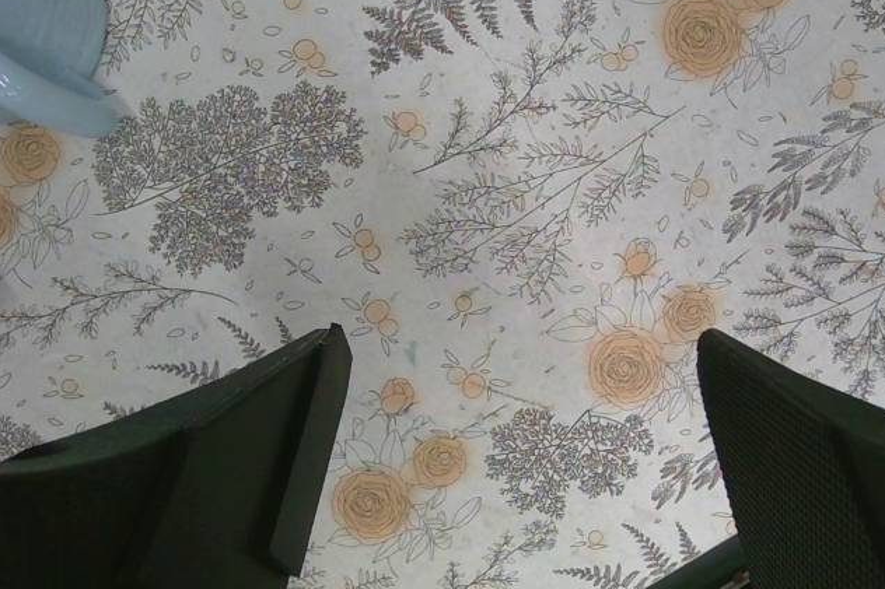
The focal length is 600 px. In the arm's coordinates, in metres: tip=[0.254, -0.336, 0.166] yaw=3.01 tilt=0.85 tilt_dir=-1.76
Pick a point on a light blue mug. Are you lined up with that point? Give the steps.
Light blue mug: pixel (20, 11)
Spot straight below the gripper: (502, 288)
Gap right in the picture ≈ -0.196 m
Gap up in the picture ≈ 0.113 m
Picture right, in the arm's axes = (cos(yaw), sin(yaw)) = (cos(3.01), sin(3.01)) = (-0.991, 0.131)
Picture up, in the arm's axes = (-sin(yaw), cos(yaw)) = (-0.131, -0.991)
Move = gap right × picture right + gap up × picture up = -0.196 × (-0.991, 0.131) + 0.113 × (-0.131, -0.991) = (0.179, -0.138) m
New position = tip + move = (0.254, -0.336) + (0.179, -0.138) = (0.433, -0.474) m
Distance to move = √(0.179² + (-0.138)²) = 0.226 m
Lined up (within 0.02 m)? 0.226 ≥ 0.02, so no
